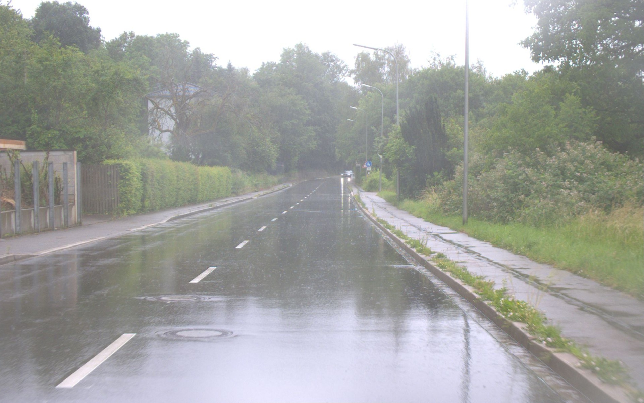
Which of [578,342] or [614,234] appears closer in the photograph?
[578,342]

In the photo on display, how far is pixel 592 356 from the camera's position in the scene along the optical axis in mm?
9161

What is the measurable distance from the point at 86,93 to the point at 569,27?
18864 mm

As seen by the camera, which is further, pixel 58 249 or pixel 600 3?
pixel 600 3

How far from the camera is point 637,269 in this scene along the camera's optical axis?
1556 cm

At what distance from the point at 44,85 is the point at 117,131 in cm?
338

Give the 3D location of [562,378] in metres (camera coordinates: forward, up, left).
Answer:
(9.25, -1.45, -1.95)

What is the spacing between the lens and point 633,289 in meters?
14.2

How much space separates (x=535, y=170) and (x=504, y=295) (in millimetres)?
18265

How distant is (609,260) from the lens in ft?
54.6

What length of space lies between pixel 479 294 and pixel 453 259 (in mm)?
5638

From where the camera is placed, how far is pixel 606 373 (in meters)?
8.26

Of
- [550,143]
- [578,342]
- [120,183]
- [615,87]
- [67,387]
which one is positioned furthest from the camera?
[120,183]

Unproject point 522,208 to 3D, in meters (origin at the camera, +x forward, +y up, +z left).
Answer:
(31.22, -0.29, -5.50)

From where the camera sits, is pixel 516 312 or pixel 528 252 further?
pixel 528 252

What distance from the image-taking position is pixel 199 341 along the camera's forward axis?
1109 centimetres

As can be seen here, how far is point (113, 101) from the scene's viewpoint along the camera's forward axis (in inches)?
1808

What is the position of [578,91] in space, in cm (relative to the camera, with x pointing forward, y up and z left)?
(3591, 329, -808)

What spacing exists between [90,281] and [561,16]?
58.5 feet

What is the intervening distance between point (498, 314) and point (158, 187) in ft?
120

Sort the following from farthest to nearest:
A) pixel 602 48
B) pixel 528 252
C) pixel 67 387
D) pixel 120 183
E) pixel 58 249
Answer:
pixel 120 183, pixel 602 48, pixel 58 249, pixel 528 252, pixel 67 387

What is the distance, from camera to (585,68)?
119ft

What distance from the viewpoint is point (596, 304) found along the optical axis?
13065 mm
